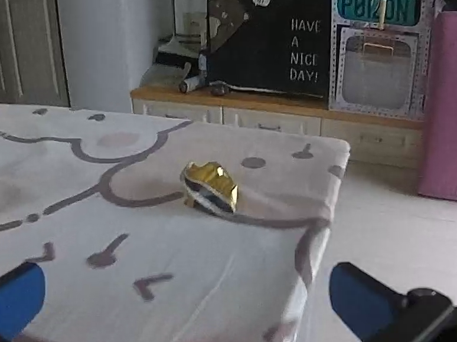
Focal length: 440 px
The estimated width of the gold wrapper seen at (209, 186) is 0.045 m.
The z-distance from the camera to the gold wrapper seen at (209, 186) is 0.368 m.
